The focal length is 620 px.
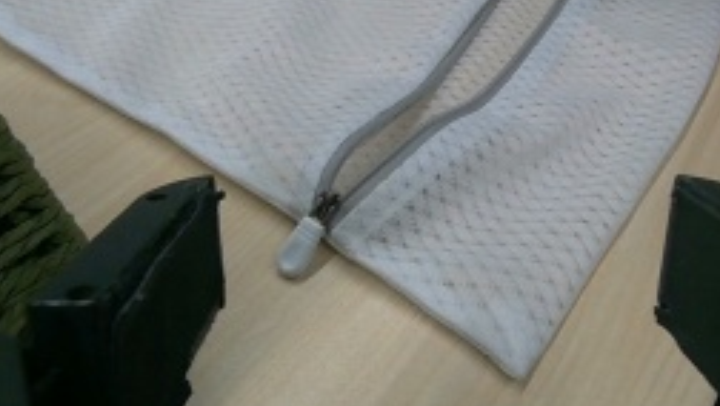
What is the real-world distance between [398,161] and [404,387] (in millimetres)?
86

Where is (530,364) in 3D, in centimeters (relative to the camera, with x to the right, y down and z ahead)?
(5.0, 4.8, 18.3)

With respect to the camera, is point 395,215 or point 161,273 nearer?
point 161,273

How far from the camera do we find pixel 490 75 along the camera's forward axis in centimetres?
26.6

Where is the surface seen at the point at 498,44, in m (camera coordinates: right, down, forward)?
(0.064, -0.073, 0.280)

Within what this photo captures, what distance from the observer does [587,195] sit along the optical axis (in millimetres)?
223

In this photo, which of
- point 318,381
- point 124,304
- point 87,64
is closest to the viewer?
point 124,304

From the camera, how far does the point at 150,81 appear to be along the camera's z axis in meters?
0.264

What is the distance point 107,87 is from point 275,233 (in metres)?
0.105

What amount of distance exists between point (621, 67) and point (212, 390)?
0.217 metres

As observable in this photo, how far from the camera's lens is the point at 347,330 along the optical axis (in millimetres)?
191

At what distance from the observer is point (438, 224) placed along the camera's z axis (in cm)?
21.5

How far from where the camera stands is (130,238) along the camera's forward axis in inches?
3.09

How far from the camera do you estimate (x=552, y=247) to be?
0.209 metres

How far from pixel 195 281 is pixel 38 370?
2.3cm

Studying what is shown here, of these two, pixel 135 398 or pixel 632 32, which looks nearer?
pixel 135 398

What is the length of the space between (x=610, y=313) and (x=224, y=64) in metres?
0.185

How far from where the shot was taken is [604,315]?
19.3 centimetres

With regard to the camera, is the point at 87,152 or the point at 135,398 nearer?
the point at 135,398

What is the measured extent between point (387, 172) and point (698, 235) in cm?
15.2

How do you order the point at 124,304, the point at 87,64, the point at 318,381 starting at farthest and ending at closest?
the point at 87,64 → the point at 318,381 → the point at 124,304

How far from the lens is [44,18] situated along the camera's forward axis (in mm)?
286

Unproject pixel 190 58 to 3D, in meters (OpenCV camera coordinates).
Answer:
(-0.074, -0.063, 0.273)
